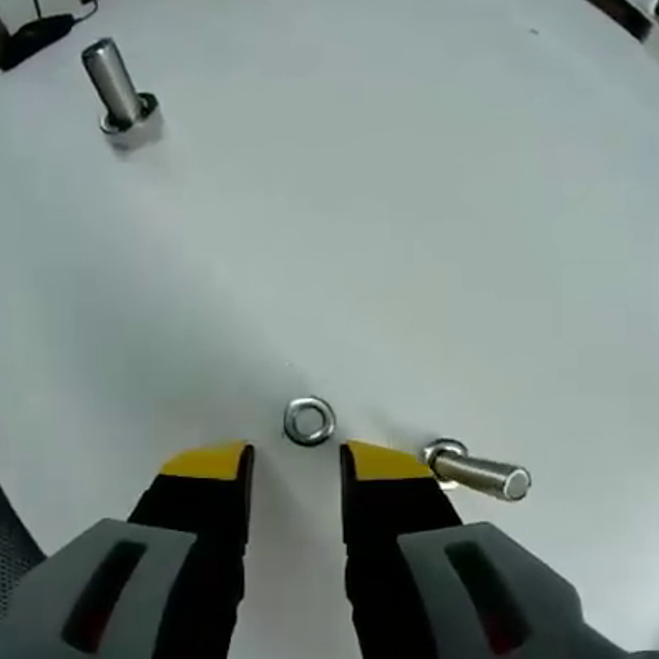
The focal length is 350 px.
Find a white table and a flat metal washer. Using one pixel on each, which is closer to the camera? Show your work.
White table: pixel (425, 141), depth ≈ 17.1 cm
Flat metal washer: pixel (309, 420), depth ≈ 12.7 cm
Compare the depths: 12.7 < 17.1
Closer to the camera: flat metal washer
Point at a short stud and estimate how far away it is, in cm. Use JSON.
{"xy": [477, 475], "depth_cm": 7.7}
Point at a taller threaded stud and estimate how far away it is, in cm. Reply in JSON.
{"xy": [113, 83], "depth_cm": 14.5}
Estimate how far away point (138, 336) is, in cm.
14.3
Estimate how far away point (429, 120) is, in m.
0.177
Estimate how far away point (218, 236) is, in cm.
15.7
